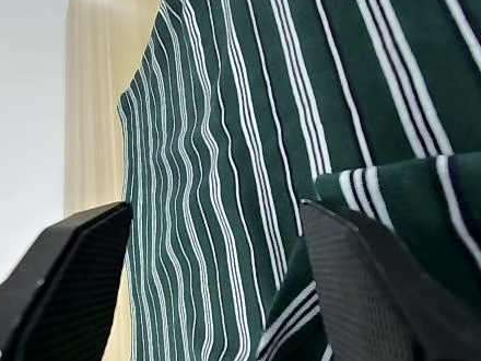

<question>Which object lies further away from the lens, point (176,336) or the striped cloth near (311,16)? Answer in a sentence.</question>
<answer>Of point (176,336) and the striped cloth near (311,16), the more distant from the viewpoint is point (176,336).</answer>
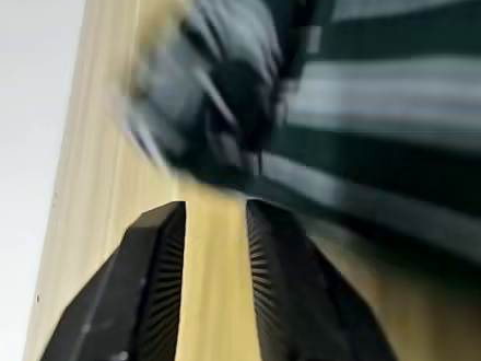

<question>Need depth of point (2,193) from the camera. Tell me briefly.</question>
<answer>The scene depth at point (2,193) is 18.2 inches.</answer>
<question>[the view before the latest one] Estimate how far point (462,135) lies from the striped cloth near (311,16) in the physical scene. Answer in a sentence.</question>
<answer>The distance of the striped cloth near (311,16) from point (462,135) is about 2.9 inches.</answer>
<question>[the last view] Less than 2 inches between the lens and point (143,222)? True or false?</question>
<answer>False.</answer>
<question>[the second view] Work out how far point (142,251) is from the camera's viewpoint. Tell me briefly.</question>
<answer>Looking through the camera, point (142,251) is about 2.6 inches away.</answer>
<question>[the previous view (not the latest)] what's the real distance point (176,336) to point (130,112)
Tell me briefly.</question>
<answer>The distance of point (176,336) from point (130,112) is about 8.7 inches.</answer>
